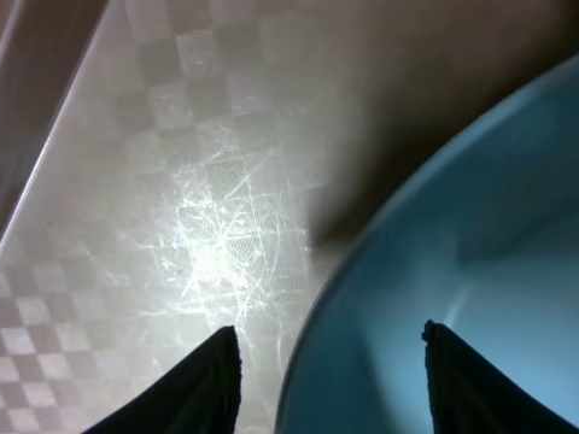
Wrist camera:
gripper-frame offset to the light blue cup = Right 5.4cm, up 2.3cm, forward 1.5cm
